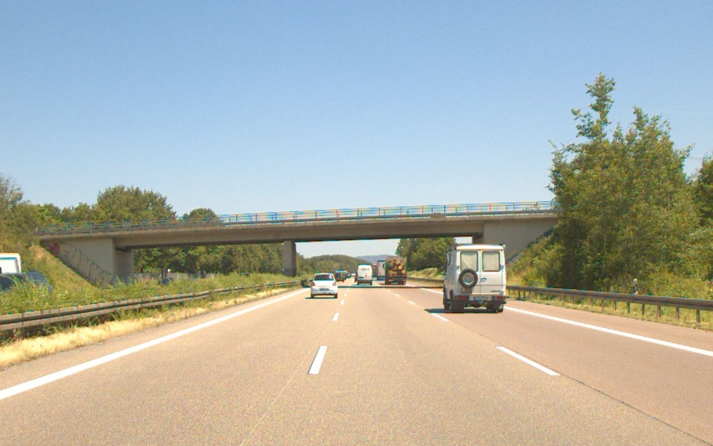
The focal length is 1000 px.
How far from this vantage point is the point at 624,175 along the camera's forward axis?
54.5 m

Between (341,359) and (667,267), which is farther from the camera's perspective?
(667,267)

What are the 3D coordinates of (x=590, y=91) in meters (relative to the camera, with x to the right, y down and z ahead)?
(13.56, -7.25, 57.97)

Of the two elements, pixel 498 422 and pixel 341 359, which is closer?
pixel 498 422

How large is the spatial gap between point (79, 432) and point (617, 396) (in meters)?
6.54

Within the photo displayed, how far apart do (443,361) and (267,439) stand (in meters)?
8.47

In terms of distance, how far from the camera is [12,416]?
35.5 feet

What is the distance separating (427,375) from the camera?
49.0 feet

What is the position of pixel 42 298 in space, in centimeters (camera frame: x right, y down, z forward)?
(-707, 162, 2246)

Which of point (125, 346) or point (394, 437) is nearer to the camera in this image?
point (394, 437)

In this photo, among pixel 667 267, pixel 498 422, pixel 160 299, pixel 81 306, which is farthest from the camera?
pixel 667 267

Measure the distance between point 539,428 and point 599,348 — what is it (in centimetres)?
1072

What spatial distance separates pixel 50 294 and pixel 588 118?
1616 inches

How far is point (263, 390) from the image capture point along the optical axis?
13042 mm

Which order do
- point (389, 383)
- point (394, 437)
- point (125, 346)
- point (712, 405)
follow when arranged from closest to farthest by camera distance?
point (394, 437)
point (712, 405)
point (389, 383)
point (125, 346)

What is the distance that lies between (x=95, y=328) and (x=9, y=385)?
11239 mm

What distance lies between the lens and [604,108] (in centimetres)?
5798

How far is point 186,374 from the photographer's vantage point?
15194 mm

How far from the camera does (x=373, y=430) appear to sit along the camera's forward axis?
9.93 metres

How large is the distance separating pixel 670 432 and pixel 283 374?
22.9 ft

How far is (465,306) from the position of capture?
1548 inches

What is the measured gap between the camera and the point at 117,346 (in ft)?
70.0

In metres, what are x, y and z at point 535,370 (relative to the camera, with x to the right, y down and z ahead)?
(2.86, 2.24, 15.82)
